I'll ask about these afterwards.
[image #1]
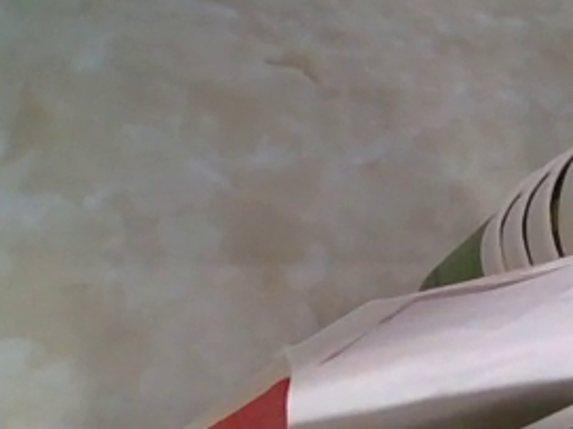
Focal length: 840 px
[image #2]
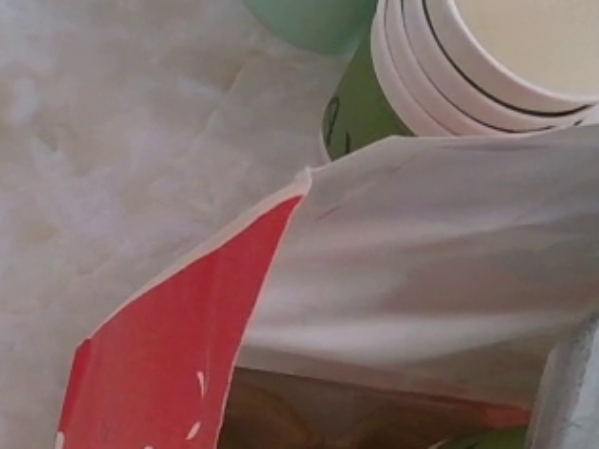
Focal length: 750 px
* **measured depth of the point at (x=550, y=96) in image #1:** 47.2 centimetres
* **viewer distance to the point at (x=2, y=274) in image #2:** 33.6 centimetres
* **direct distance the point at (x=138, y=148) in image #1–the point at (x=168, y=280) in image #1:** 6.2 centimetres
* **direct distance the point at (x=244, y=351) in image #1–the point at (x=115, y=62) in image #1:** 14.5 centimetres
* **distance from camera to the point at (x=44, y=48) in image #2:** 37.2 centimetres
